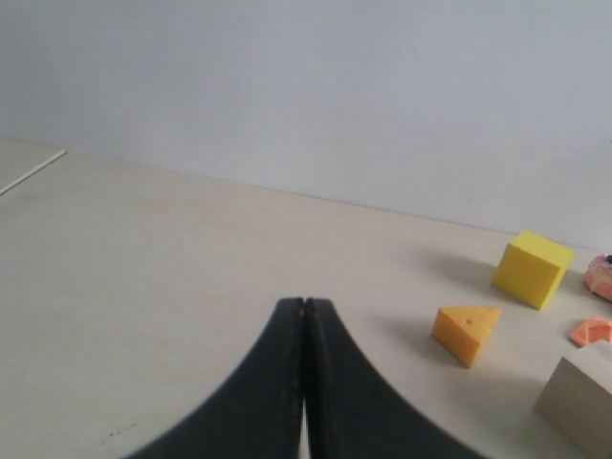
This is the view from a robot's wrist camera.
Find the real distance, not the image one, between the point at (48, 186) and the point at (491, 319).
[A] 54.4 centimeters
[B] 27.6 centimeters
A
Find the depth of the point at (222, 208).
[A] 18.7 centimeters
[B] 34.4 centimeters
[C] 115.9 centimeters
[D] 63.1 centimeters
D
Find out if the point at (235, 56) is farther than 140 centimeters from the camera
[A] No
[B] Yes
A
Would the point at (491, 319) be more than 70 centimeters from the camera in this shot?
[A] Yes
[B] No
B
